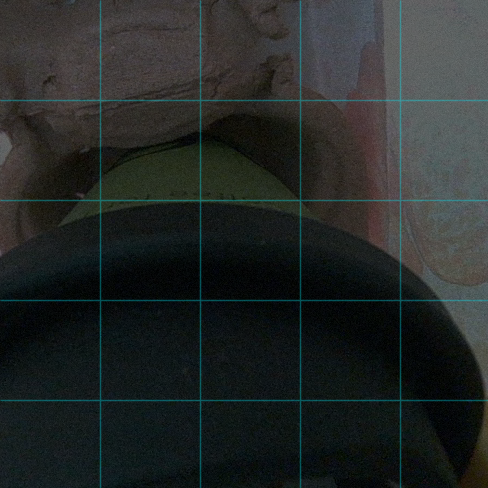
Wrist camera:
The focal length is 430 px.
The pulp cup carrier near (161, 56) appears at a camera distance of 104 millimeters.
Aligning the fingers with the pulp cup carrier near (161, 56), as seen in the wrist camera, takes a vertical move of 67 millimeters up.
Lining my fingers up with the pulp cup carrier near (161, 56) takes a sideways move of 8 millimeters left.
